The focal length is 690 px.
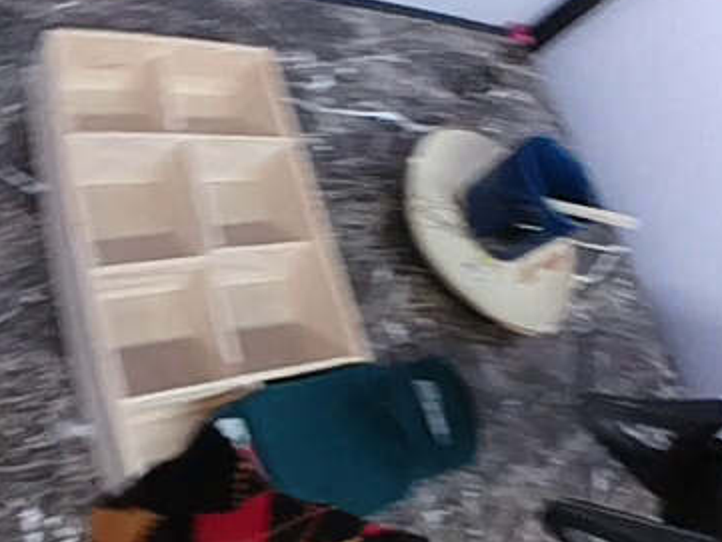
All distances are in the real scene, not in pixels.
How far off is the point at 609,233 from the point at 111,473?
578mm

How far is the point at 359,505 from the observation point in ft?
1.142

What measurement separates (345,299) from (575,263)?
12.41 inches

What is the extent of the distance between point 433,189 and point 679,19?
487 millimetres

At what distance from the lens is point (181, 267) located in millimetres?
357

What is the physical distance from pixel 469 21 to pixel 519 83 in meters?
0.092

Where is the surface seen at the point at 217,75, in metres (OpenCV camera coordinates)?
(-0.098, -0.133, 0.449)

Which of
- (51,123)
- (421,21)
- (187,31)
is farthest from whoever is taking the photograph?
(421,21)

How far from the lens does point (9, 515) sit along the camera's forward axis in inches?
11.64

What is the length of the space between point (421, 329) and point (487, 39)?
15.67 inches

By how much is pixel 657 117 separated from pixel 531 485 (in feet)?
1.789

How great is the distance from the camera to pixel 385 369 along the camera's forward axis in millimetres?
398

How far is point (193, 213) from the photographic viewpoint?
0.396 meters

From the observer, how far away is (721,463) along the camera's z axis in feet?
0.949

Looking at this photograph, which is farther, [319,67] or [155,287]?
[319,67]

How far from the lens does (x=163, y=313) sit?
367 millimetres

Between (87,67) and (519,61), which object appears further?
(519,61)

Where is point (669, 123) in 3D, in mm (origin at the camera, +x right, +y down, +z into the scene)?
(389, -195, 804)

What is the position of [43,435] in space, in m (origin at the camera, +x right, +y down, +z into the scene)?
(-0.165, 0.081, 0.323)

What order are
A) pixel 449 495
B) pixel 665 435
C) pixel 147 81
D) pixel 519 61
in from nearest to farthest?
pixel 665 435 < pixel 147 81 < pixel 449 495 < pixel 519 61

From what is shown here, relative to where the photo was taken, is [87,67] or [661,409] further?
[87,67]

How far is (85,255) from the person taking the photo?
0.330 meters

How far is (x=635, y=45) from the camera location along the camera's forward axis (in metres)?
0.831
